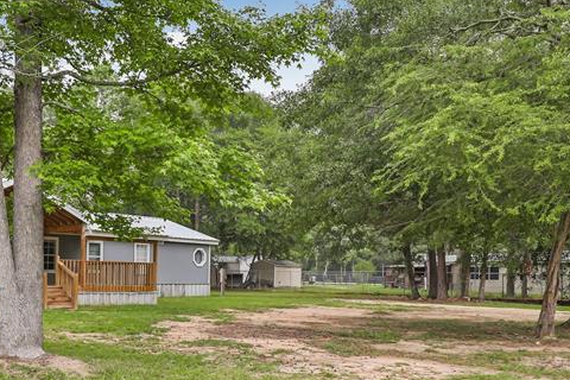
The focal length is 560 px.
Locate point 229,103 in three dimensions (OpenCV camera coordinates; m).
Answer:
(-0.86, -1.24, 8.40)

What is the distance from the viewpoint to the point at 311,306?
2054 cm

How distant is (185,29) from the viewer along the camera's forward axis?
7.80m

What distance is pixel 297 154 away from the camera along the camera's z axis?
15623 millimetres

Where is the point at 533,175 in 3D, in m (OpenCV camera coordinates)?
(4.17, -0.16, 11.02)

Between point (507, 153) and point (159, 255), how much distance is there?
15.4 m

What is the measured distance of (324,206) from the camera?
1449cm

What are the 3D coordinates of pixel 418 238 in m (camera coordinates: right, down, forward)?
(3.42, 1.38, 16.07)

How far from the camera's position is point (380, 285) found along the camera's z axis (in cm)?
5225

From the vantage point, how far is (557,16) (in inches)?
412

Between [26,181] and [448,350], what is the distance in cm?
755

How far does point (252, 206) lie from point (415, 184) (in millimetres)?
7455

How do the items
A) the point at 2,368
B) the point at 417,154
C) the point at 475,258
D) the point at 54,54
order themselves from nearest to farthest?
the point at 2,368 → the point at 54,54 → the point at 417,154 → the point at 475,258

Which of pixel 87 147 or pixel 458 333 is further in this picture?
pixel 458 333

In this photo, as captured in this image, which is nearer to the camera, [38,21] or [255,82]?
[38,21]

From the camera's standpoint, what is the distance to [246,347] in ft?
29.9

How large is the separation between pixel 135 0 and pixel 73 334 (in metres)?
5.84

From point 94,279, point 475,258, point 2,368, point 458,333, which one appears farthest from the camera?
point 475,258

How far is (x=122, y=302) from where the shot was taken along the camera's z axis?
17.5 meters

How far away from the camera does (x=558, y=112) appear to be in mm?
10063

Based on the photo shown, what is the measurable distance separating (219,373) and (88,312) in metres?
8.27

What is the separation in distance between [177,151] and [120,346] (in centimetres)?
401

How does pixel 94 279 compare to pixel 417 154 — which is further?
pixel 94 279
